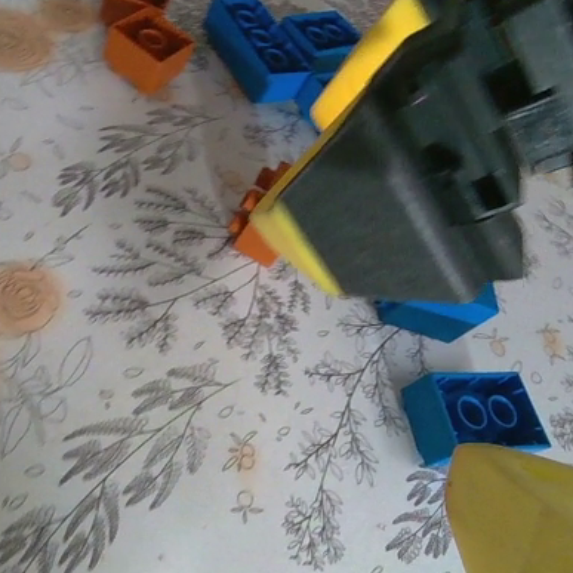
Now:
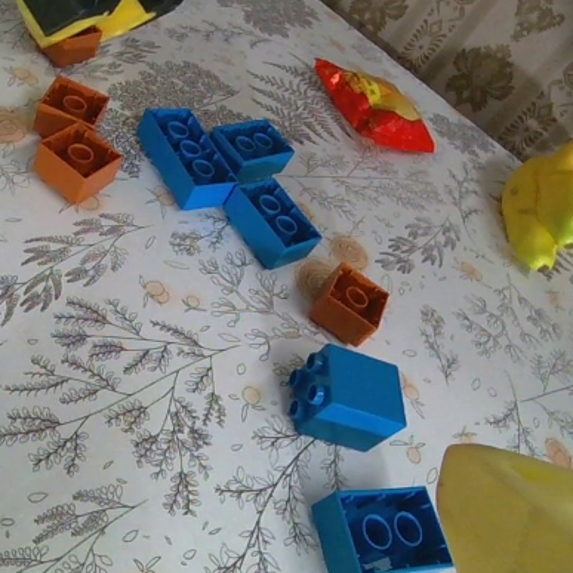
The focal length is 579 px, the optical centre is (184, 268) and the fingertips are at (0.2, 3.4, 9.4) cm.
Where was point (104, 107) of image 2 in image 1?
out of view
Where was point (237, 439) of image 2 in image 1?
[323, 325]
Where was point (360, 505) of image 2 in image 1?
[450, 390]
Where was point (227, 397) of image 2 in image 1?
[310, 286]
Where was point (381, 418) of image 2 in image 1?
[470, 305]
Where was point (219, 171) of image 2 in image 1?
[292, 60]
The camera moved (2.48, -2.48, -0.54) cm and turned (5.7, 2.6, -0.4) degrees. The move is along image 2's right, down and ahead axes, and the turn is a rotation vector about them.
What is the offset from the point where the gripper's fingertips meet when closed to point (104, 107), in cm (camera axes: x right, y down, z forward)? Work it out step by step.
In image 1: out of view, so can't triangulate
Depth ≈ 32.0 cm
Right of the camera = (x − centre x) × depth ÷ focal length = (104 − 184) × 32.0 ÷ 579 = -4.4 cm
Down from the camera = (y − centre y) × depth ÷ focal length = (107 − 268) × 32.0 ÷ 579 = -8.9 cm
From the fingertips = (right, down, depth) − fingertips = (-4.4, -8.9, 32.0) − (0.2, 3.4, 9.4) = (-4.6, -12.3, 22.6) cm
Between the fingers? no
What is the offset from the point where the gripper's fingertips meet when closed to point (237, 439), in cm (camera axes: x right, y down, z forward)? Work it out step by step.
In image 1: (323, 325)
Lens distortion: small
With the camera's turn undone = (323, 325) rotated by (-5.7, -2.6, 0.4) degrees = (297, 384)
Disparity in x = 297 − 237 = 60 px
Pixels from centre = 297 − 184 = 113 px
Depth = (focal length × move right − pixels from centre × move ahead) ÷ disparity = (579 × 2.48 − 113 × (-0.54)) ÷ 60 = (1435.92 − (-61.02)) ÷ 60 = 1496.94 ÷ 60 = 24.9 cm
Right of the camera = (x − centre x) × depth ÷ focal length = (237 − 184) × 24.9 ÷ 579 = 2.3 cm
Down from the camera = (y − centre y) × depth ÷ focal length = (439 − 268) × 24.9 ÷ 579 = 7.4 cm
From the fingertips = (right, down, depth) − fingertips = (2.3, 7.4, 24.9) − (0.2, 3.4, 9.4) = (2.1, 4.0, 15.5) cm
Between the fingers? no
